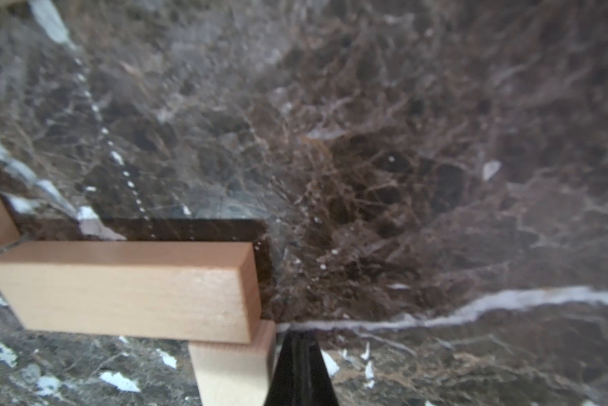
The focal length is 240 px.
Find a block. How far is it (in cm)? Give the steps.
Location: (175, 290)
Endpoints: (122, 241), (122, 335)
Span in pixels = 335 − 241 = 94 px
Actual span ≈ 3.1 cm
Distance from the camera = focal length × actual span / span in pixels = 240 × 3.1 / 94 = 7.9 cm
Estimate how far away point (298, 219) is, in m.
0.076
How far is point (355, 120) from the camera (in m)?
0.063
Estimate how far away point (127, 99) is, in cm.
6.7
